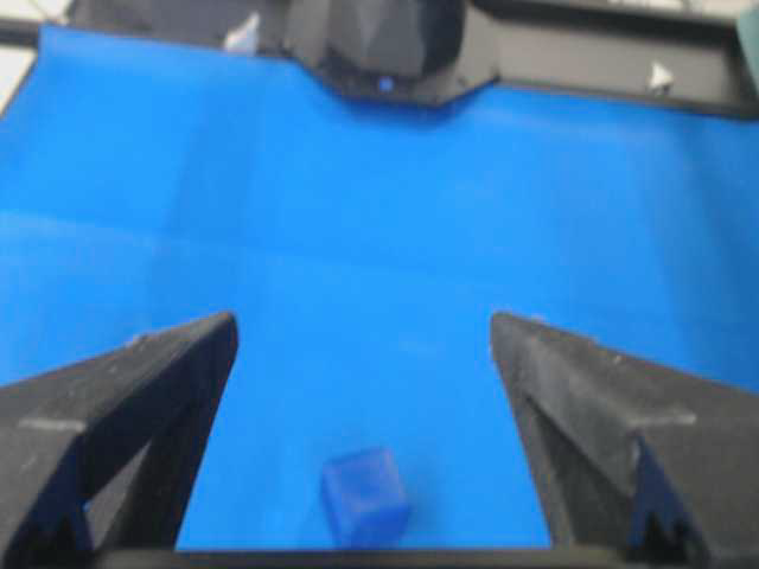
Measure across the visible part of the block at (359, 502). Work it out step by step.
True span ≈ 4.5 cm
Edges: (326, 513), (404, 489)
Span in the image = √((404 - 326)² + (513 - 489)²) = 82 px
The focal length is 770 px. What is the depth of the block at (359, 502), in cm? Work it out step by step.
Depth = focal length × true span / span in the image = 770 × 4.5 / 82 = 42.3 cm
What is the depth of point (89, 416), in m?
0.090
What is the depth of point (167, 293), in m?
0.524
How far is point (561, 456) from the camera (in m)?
0.127
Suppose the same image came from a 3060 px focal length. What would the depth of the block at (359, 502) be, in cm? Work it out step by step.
Depth = focal length × true span / span in the image = 3060 × 4.5 / 82 = 167.9 cm
